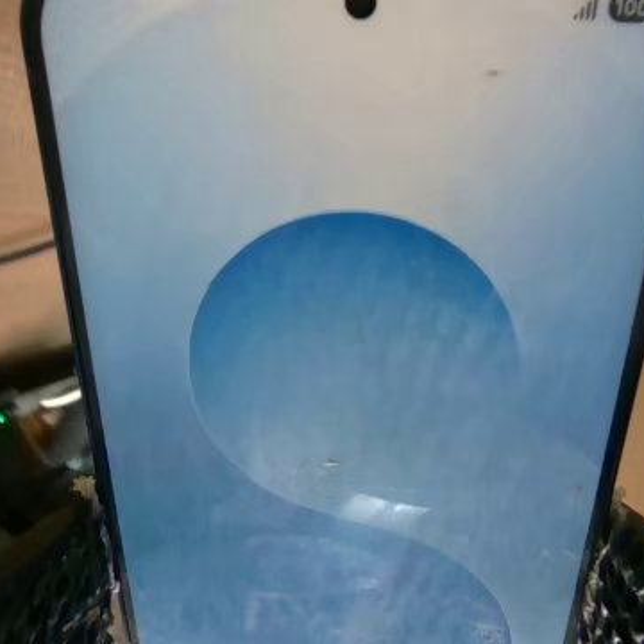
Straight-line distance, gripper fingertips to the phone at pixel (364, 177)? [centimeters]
approximately 5.7 cm

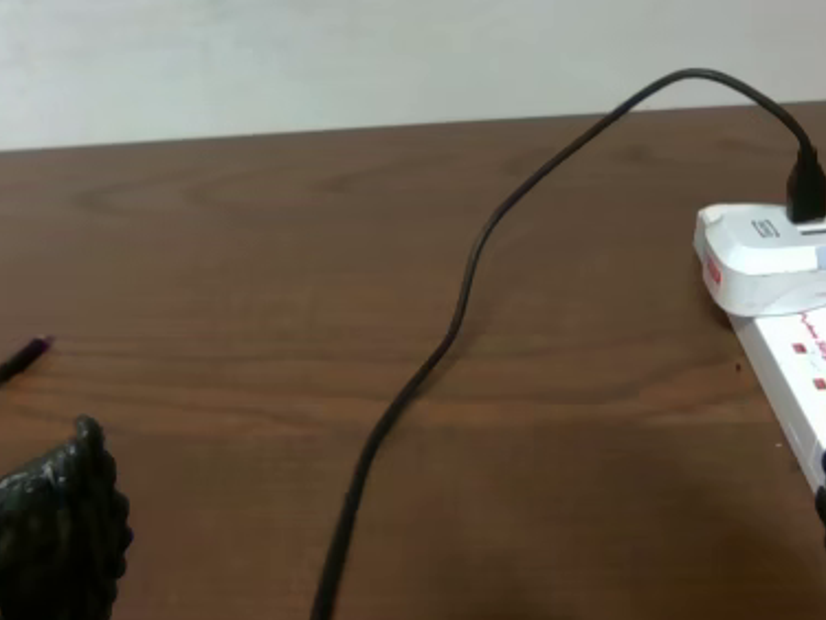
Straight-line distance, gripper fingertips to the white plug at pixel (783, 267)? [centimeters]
approximately 26.6 cm

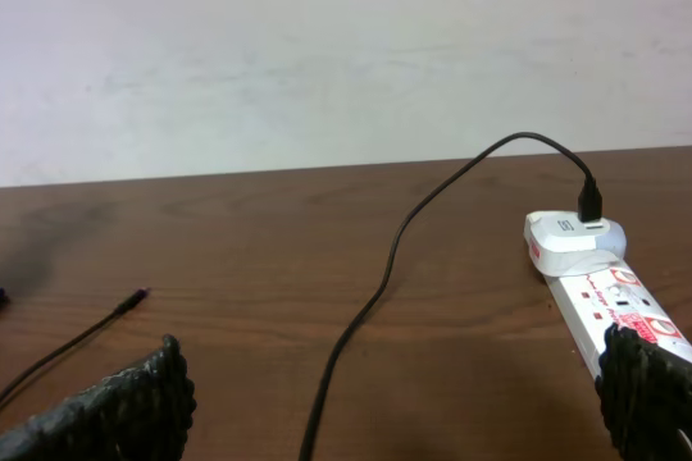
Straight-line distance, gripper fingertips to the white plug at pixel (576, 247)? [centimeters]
approximately 26.6 cm

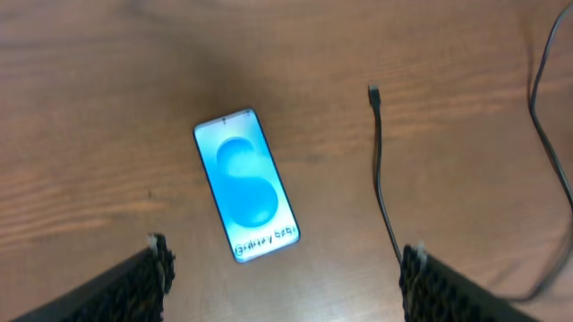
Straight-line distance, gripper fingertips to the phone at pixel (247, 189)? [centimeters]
approximately 22.6 cm

